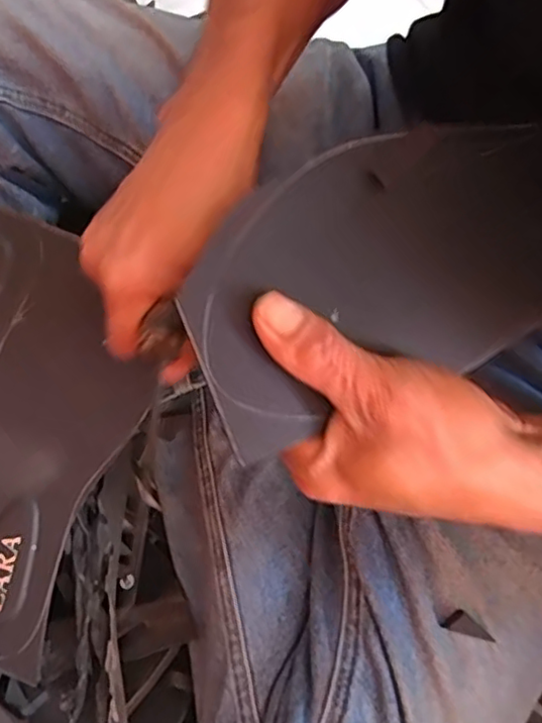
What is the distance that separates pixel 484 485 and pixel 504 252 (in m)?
0.096

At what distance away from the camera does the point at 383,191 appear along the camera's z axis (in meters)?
0.261

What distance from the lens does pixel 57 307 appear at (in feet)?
1.234

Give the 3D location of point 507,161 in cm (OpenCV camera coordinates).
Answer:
(9.6, -8.4, 27.9)

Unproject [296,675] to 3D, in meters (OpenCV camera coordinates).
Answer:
(0.011, 0.167, 0.343)

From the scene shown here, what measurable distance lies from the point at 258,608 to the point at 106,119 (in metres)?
0.309

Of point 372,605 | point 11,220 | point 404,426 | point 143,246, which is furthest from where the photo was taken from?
point 11,220

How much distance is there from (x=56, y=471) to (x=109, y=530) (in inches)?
2.66

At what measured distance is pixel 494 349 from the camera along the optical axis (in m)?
0.264

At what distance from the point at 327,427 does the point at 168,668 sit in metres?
0.243

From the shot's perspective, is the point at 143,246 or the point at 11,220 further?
the point at 11,220

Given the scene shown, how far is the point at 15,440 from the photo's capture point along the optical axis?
1.217ft

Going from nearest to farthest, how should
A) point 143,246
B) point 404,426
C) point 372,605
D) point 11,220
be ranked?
point 404,426, point 143,246, point 372,605, point 11,220

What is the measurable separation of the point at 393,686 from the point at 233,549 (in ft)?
0.359

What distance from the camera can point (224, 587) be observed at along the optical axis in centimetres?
37.3

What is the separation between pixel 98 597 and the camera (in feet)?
1.299

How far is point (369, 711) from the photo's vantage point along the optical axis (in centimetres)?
32.4

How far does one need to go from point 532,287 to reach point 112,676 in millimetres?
316

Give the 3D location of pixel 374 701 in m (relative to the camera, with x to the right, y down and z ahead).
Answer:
(0.049, 0.169, 0.327)

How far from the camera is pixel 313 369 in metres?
0.234

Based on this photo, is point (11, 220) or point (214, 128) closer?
point (214, 128)

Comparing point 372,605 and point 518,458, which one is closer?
point 518,458

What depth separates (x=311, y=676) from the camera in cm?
33.8
